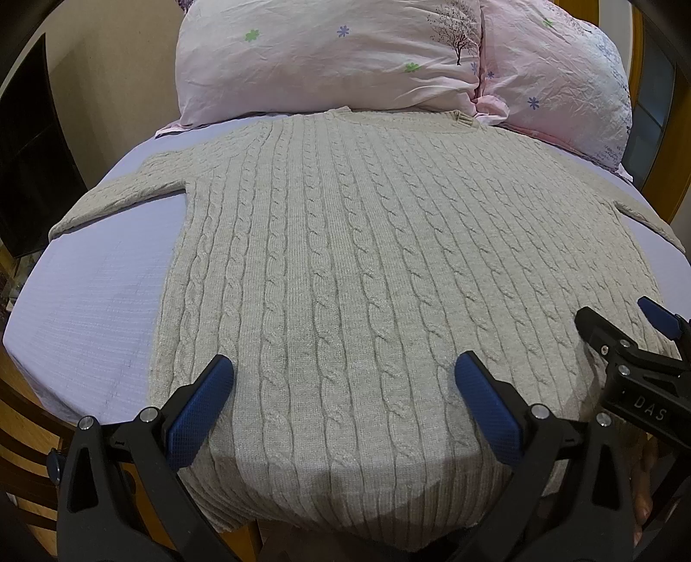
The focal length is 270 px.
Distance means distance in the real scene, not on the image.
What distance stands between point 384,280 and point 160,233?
167 millimetres

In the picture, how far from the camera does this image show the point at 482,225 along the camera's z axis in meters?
0.163

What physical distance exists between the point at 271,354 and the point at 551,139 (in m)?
0.575

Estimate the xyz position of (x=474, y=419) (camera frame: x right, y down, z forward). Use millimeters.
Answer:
(54, 56, 90)

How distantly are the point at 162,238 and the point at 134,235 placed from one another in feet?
0.132

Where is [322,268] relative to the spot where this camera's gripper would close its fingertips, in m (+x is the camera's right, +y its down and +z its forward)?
(-0.011, -0.043, 0.009)

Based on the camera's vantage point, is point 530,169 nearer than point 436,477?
No

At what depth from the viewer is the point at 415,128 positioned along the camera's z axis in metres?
0.281

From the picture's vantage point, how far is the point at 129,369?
0.102 m

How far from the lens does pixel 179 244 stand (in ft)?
0.477

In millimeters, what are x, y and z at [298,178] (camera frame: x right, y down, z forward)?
(-35, -83, 197)

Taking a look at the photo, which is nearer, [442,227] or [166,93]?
[442,227]

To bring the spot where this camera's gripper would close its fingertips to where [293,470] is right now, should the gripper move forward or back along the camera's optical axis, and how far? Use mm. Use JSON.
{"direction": "back", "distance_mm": 50}

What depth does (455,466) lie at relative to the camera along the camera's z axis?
8.0cm

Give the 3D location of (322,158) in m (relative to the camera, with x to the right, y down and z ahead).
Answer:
(-0.018, -0.111, 0.220)

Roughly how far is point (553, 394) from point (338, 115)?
0.363 metres

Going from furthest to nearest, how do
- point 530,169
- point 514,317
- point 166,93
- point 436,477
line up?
1. point 166,93
2. point 530,169
3. point 514,317
4. point 436,477

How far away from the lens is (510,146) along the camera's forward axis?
277 mm

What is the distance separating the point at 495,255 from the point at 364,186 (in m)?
0.105

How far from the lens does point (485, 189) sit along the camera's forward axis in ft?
0.637

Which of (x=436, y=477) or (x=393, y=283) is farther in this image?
(x=393, y=283)

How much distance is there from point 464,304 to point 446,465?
0.077 metres

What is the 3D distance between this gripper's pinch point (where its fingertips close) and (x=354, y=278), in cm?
3.8

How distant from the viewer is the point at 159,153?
262 millimetres

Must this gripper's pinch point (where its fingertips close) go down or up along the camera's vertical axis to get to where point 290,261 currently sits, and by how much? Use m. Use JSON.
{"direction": "up", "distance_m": 0.047}

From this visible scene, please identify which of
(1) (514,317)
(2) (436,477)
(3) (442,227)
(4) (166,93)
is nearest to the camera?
(2) (436,477)

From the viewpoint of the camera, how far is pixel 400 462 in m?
0.082
